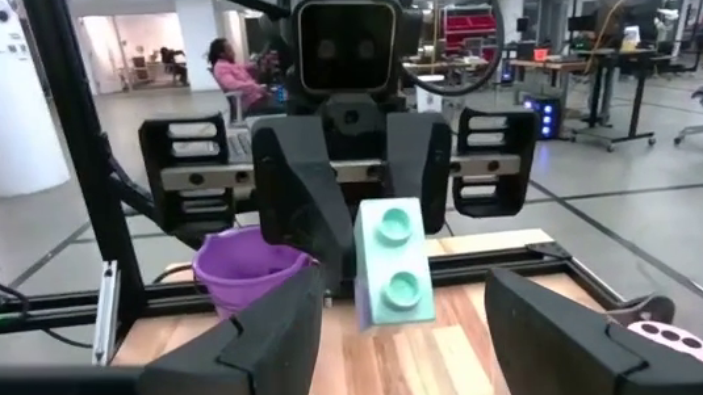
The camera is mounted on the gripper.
(1) does pixel (x=626, y=61) sit further than 19 feet away from the lens
Solution: Nope.
(2) What depth would a depth sensor at the camera report for pixel (x=467, y=47)? Roughly is fine. Reply in plain English.
Solution: I'd estimate 18 feet.
(3) Compared with pixel (x=686, y=20), is pixel (x=46, y=222) farther from the camera?
Solution: Nope.
(4) Which one is more in the foreground, pixel (x=75, y=50) or pixel (x=287, y=210)? Reply in plain English.
Solution: I'd say pixel (x=287, y=210).
(5) What's the distance to pixel (x=116, y=79) from the camera position? Roughly is fine. Reply in plain English.
Solution: The depth is 17 feet.
(6) Estimate how far pixel (x=467, y=47) lies from pixel (x=46, y=222) in the physical scene. Roughly is fine. Reply in plain English.
Solution: That's roughly 16 feet.
(7) What is the distance between pixel (x=626, y=61) and pixel (x=287, y=210), measured point to point? Roughly is fine. Reply in plain English.
Solution: 17 feet
